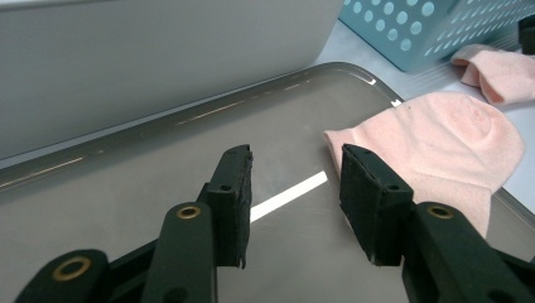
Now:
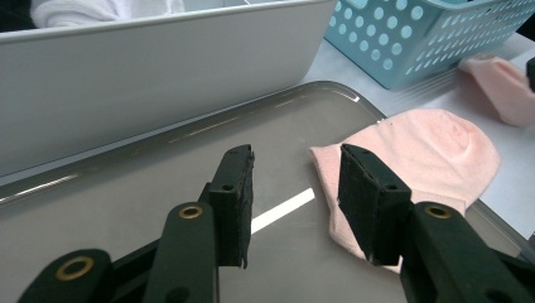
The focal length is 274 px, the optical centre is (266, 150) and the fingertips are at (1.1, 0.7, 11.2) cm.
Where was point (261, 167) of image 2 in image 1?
[274, 150]
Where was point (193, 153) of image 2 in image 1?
[202, 136]
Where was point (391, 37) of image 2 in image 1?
[411, 15]
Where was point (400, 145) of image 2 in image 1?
[419, 130]
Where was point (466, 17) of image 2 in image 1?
out of view
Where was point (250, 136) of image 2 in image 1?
[261, 120]
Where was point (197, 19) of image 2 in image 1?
out of view
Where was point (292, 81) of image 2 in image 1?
[303, 62]
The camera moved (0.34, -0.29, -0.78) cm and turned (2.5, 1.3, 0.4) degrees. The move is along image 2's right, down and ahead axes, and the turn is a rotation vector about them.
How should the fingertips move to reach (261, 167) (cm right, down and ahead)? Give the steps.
In image 1: (274, 150)
Lens distortion: small
Corrected for the turn = (274, 150) rotated by (-2.5, -1.3, -0.4) degrees = (268, 162)
Parallax in x = 268 - 261 = 7 px, too small to triangulate
Depth ~ 17.3 cm
Right of the camera = (x - centre x) * depth / focal length = (261 - 266) * 17.3 / 274 = -0.3 cm
Down from the camera = (y - centre y) * depth / focal length = (167 - 150) * 17.3 / 274 = 1.1 cm
From the fingertips = (right, down, depth) - fingertips = (-0.3, 1.1, 17.3) - (1.1, 0.7, 11.2) = (-1.4, 0.4, 6.1) cm
Between the fingers? no
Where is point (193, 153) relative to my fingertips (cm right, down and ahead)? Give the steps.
In image 1: (202, 136)
Lens distortion: small
Corrected for the turn = (202, 136) rotated by (-2.5, -1.3, -0.4) degrees = (195, 148)
Parallax in y = 148 - 153 = -5 px, too small to triangulate
Depth ~ 17.0 cm
Right of the camera = (x - centre x) * depth / focal length = (193 - 266) * 17.0 / 274 = -4.5 cm
Down from the camera = (y - centre y) * depth / focal length = (153 - 150) * 17.0 / 274 = 0.2 cm
From the fingertips = (right, down, depth) - fingertips = (-4.5, 0.2, 17.0) - (1.1, 0.7, 11.2) = (-5.6, -0.5, 5.8) cm
Between the fingers? no
